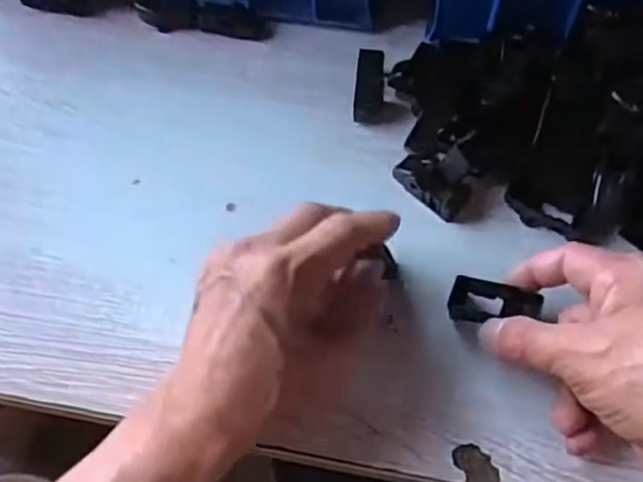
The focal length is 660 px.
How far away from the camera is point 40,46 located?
0.487 metres

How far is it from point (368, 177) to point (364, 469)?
0.181m

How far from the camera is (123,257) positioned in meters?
0.407

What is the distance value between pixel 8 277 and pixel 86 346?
70mm

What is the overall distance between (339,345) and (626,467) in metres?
0.159

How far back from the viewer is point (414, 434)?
34.7 centimetres

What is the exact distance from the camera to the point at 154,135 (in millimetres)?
444

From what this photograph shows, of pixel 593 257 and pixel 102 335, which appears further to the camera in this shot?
pixel 102 335

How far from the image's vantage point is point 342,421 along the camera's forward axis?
34.7 cm

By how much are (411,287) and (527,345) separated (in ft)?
0.280

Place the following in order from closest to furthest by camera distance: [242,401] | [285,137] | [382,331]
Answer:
[242,401] → [382,331] → [285,137]

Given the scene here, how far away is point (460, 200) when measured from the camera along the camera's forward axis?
39.8cm

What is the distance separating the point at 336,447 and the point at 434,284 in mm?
110

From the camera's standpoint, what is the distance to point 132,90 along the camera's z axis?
0.462 meters

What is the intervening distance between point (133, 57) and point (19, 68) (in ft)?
0.268

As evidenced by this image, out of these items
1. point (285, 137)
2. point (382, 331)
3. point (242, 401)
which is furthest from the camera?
point (285, 137)

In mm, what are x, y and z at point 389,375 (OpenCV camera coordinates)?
(37, 74, 360)

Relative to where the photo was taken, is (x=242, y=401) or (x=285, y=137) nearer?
(x=242, y=401)

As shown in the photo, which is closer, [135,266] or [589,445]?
[589,445]

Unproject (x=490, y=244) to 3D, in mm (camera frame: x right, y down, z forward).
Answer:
(103, 2, 397)

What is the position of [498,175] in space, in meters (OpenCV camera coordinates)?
(0.109, -0.041, 0.403)

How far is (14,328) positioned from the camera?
1.281ft

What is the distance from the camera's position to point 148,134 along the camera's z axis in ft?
1.460
